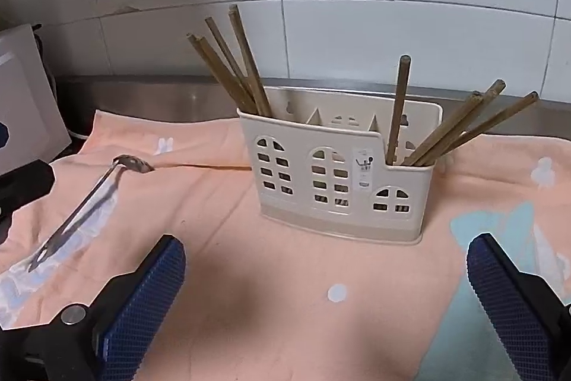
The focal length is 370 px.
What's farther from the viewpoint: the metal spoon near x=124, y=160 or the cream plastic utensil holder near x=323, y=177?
metal spoon

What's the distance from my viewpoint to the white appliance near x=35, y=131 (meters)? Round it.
0.48

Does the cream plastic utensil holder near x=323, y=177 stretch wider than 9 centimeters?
Yep

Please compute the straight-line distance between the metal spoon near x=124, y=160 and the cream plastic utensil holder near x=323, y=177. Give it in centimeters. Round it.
31

